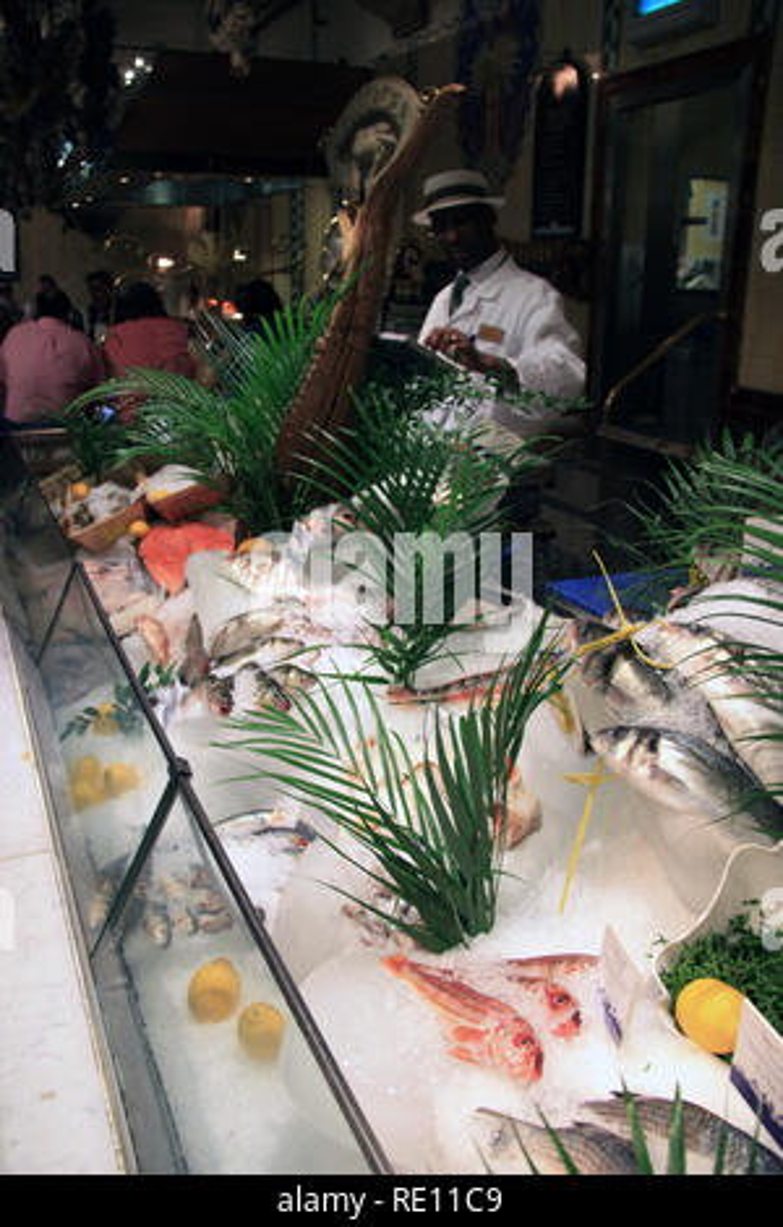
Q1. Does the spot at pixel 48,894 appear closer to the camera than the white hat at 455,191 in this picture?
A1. yes

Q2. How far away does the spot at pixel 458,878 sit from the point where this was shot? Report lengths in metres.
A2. 2.184 m

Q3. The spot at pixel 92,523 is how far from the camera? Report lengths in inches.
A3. 158.0 in

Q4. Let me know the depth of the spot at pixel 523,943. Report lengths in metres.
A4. 2.213 m

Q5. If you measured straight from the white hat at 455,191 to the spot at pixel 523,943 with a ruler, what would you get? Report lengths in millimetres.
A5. 2941 mm

